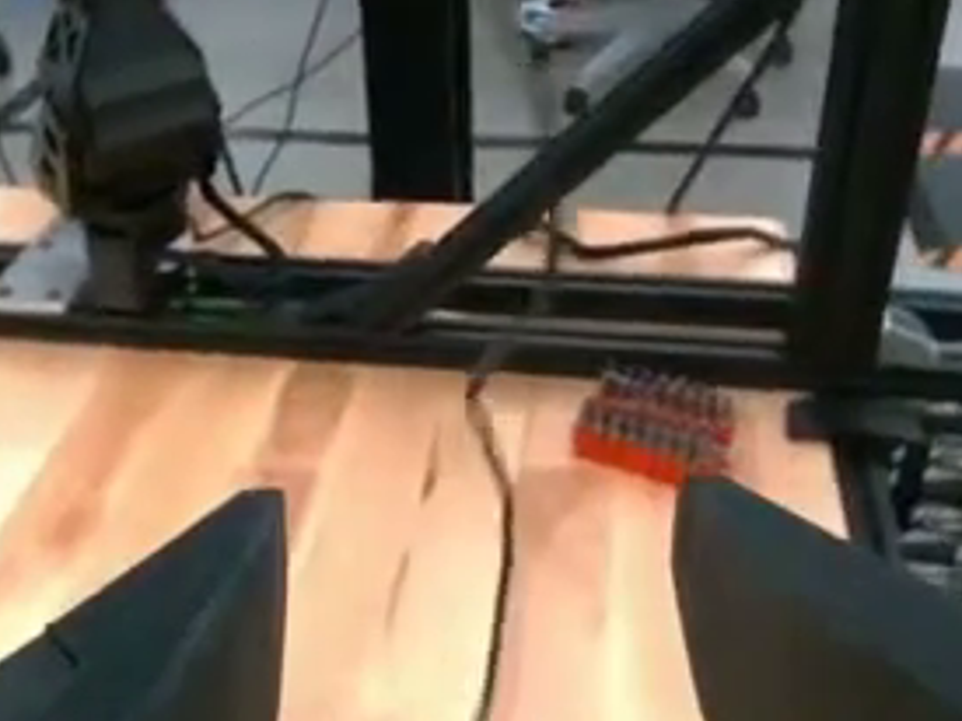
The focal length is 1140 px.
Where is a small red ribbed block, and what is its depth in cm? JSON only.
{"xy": [655, 425], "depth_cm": 52.2}
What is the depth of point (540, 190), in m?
0.528
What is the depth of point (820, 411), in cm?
53.7
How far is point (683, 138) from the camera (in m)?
2.470
